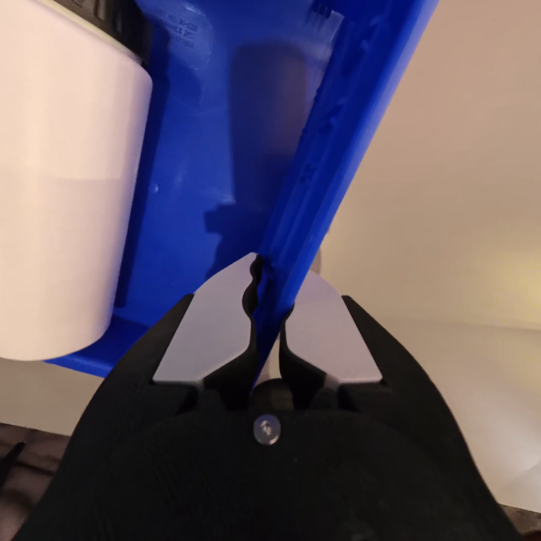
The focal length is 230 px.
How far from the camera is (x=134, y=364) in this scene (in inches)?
2.69

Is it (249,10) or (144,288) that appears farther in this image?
(144,288)

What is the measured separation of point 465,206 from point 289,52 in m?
0.160

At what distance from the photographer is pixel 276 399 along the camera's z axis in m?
0.234

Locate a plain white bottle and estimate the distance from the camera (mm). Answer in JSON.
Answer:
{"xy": [64, 181], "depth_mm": 111}

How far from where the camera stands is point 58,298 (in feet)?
0.453

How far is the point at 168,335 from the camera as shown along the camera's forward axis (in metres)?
0.078

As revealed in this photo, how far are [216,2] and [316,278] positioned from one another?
163mm

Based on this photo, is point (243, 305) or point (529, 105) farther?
point (529, 105)

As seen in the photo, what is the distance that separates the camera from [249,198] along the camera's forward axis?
0.546 feet

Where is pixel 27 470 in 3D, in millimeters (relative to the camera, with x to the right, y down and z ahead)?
(-354, 292, 331)

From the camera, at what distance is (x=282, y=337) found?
0.253ft

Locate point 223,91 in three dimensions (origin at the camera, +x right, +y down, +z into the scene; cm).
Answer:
(-3.0, -11.2, 14.2)

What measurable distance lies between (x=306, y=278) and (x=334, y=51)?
0.127 m

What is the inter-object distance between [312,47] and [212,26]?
0.193 feet

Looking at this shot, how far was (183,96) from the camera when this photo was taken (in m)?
0.144

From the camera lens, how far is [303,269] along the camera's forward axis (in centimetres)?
8.8

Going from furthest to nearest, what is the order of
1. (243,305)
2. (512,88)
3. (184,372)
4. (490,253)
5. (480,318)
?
(480,318) > (490,253) > (512,88) > (243,305) > (184,372)
